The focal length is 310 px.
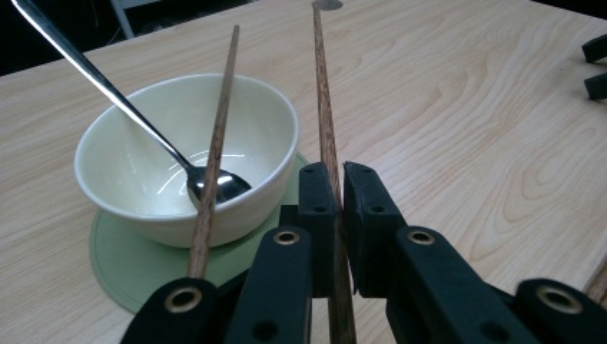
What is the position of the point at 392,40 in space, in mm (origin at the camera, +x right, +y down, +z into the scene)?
(115, -170, 400)

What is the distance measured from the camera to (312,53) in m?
0.38

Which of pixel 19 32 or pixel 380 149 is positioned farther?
pixel 19 32

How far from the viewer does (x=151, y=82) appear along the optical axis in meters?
0.34

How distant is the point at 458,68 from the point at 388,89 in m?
0.10

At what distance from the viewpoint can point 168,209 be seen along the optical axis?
8.34 inches

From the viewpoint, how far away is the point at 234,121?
22.7 cm

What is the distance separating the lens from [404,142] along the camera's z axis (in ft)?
0.89

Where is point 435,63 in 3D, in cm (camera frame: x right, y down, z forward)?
(15.4, -12.7, 36.1)

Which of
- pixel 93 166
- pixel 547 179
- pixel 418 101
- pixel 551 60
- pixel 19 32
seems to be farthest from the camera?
pixel 19 32

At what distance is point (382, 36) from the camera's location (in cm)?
40.9

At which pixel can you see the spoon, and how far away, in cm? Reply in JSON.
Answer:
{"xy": [108, 91], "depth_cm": 18.9}

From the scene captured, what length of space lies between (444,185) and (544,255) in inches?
2.96

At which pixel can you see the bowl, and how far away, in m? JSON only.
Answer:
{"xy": [142, 175], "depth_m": 0.209}

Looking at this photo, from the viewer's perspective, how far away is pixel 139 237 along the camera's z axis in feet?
0.67

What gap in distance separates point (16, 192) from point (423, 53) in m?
0.42

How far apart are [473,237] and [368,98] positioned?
0.17 meters

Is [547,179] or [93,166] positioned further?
[547,179]

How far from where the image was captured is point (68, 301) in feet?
0.59
